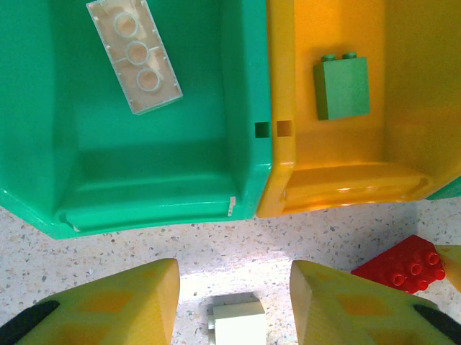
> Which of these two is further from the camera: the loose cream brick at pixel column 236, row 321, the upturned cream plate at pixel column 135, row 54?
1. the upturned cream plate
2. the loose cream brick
2
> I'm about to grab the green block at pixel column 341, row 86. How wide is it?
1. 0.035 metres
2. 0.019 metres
1
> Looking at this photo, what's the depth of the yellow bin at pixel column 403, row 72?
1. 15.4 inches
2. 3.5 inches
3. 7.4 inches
3
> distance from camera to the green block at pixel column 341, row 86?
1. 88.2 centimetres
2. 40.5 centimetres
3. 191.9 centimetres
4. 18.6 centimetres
4
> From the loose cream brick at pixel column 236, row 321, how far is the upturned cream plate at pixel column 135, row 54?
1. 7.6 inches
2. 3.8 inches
1
